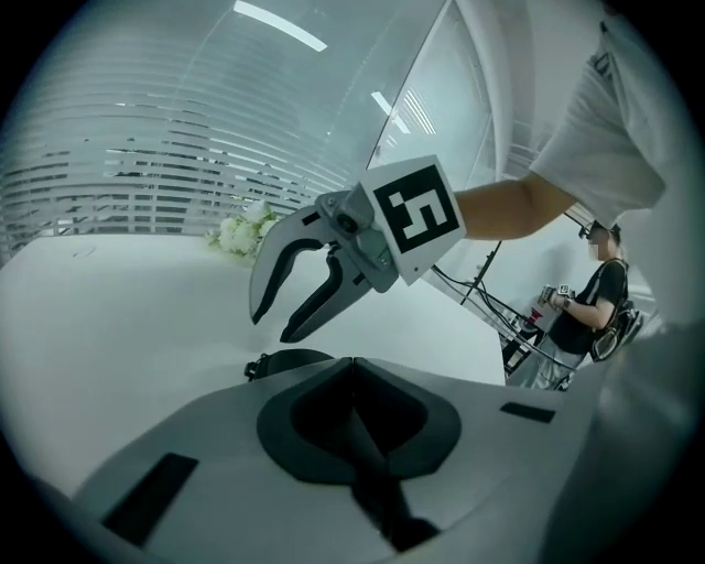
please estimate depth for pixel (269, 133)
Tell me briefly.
That's 27.3 cm.

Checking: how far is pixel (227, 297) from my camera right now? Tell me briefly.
It's 19.2 cm away.

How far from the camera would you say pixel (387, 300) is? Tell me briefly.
It's 37.2 cm away.

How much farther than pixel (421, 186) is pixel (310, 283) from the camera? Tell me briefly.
Depth difference is 21.1 cm.

